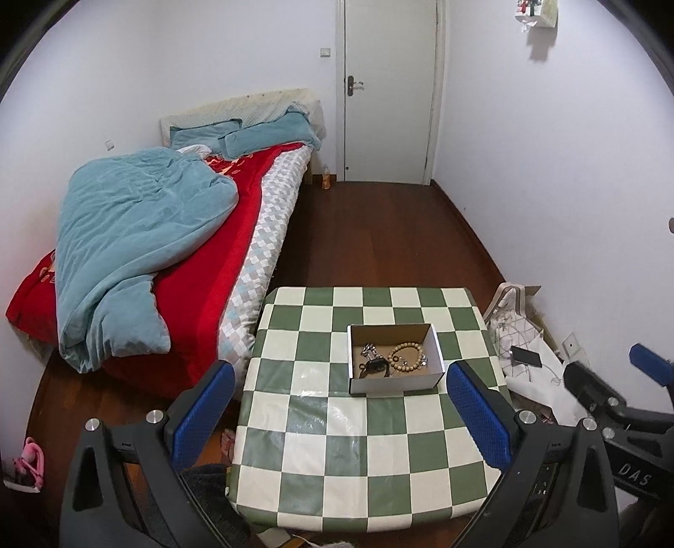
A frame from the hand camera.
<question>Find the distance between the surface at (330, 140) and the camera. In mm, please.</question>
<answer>Approx. 2059 millimetres</answer>
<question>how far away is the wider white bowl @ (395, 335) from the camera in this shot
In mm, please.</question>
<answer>No wider white bowl in this image</answer>
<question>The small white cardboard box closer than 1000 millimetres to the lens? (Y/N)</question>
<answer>Y</answer>
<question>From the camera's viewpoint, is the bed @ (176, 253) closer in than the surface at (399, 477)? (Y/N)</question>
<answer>N</answer>
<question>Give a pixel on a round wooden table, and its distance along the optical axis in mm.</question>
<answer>Not in this picture</answer>
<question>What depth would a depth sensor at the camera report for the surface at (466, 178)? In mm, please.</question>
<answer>Approx. 1630 millimetres</answer>
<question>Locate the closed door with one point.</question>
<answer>(390, 88)</answer>
